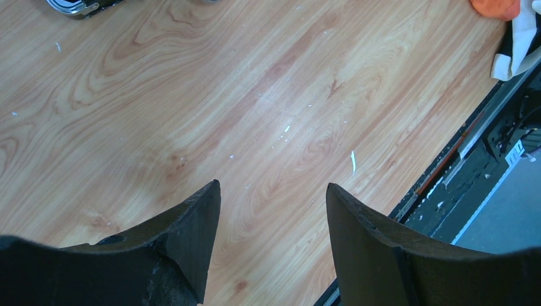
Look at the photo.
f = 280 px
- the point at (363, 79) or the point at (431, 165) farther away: The point at (431, 165).
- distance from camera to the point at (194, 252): 9.9 centimetres.
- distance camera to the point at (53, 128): 23.2 centimetres.
